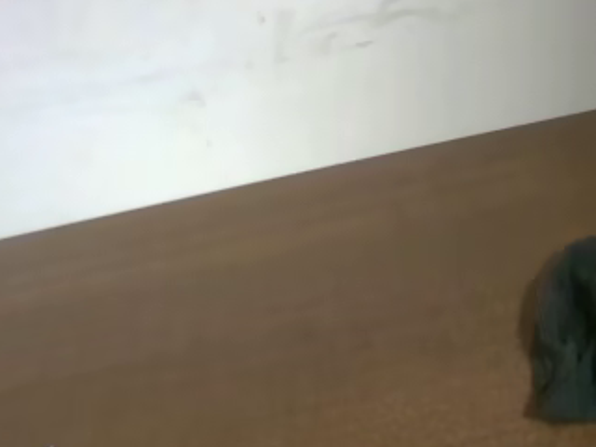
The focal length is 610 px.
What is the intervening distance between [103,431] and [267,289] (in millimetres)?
151

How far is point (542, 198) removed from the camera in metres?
0.483

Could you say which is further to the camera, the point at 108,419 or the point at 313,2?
the point at 313,2

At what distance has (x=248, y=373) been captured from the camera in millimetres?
380

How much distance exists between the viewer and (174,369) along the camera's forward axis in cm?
39.9

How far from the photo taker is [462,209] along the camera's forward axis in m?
0.495

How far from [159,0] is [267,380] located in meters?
0.361

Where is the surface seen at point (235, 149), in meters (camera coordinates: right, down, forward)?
(-0.061, -0.073, 0.620)

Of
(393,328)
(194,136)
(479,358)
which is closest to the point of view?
(479,358)

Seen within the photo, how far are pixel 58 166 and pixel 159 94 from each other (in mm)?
128

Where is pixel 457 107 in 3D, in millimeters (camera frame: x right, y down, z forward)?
(162, -118, 607)

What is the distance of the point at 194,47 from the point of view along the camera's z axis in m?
0.573

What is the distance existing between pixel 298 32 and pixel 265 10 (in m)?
0.036

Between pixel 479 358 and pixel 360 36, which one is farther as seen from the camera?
pixel 360 36

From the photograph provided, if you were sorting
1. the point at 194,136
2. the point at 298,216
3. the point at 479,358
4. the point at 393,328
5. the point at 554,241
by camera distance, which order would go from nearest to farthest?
the point at 479,358 → the point at 393,328 → the point at 554,241 → the point at 298,216 → the point at 194,136

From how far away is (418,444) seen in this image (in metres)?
0.300

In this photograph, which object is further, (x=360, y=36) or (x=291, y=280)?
(x=360, y=36)

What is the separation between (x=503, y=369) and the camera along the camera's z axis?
33.0 centimetres

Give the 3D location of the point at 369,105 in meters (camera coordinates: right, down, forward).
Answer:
(0.073, -0.117, 0.603)

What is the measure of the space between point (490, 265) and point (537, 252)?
3.6 centimetres

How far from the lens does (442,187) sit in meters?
0.539

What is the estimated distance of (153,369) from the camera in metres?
0.405

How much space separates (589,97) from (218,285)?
42.5cm
